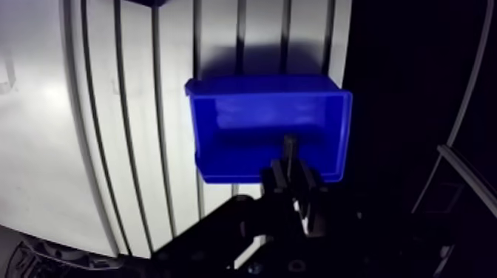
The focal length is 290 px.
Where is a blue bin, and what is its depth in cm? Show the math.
Position in the image: (251, 108)
Edges: (194, 129), (348, 129)
Size in pixels = 348 - 194 = 154 px
Actual size: about 16.9 cm
Distance = focal length * actual size / size in pixels = 290 * 16.9 / 154 = 31.8 cm
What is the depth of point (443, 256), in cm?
8.9
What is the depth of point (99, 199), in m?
0.43
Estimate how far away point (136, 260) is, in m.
0.52
